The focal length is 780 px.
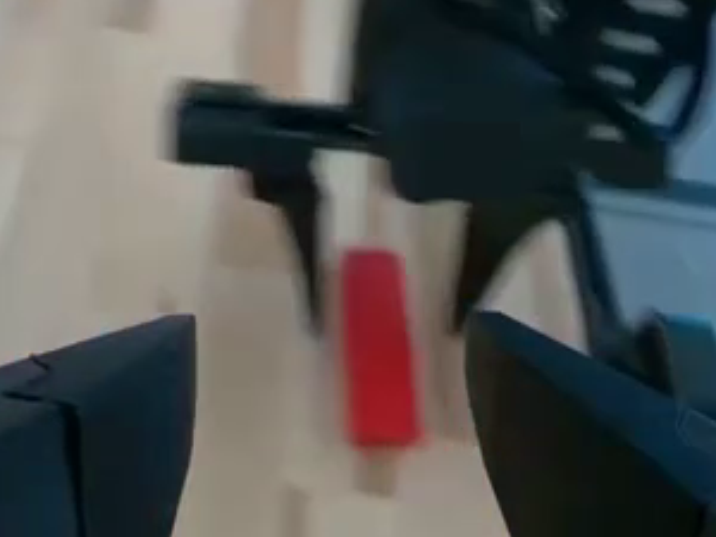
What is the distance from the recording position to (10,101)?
38.2 centimetres

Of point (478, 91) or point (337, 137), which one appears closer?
point (478, 91)

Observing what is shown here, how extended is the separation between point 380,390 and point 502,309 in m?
0.082

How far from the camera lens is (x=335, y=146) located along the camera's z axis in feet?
0.903

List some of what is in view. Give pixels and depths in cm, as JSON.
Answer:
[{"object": "red bar", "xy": [380, 344], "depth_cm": 35.4}]

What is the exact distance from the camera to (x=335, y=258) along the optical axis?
37.8 centimetres

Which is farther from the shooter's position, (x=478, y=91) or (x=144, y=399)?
(x=478, y=91)

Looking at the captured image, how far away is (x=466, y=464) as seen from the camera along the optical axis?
0.338 meters

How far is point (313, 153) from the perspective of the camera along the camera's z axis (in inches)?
10.67

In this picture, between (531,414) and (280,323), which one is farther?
(280,323)

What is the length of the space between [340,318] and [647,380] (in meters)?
0.130

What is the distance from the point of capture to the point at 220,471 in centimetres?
30.8

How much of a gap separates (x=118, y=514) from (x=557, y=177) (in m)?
0.196

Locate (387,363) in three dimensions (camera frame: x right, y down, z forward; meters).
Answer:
(0.012, 0.041, 0.348)

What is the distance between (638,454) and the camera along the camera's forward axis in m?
0.070

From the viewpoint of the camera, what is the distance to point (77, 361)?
81 mm

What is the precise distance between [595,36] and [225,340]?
19.3cm

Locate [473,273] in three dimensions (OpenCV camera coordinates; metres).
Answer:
(0.047, 0.001, 0.331)
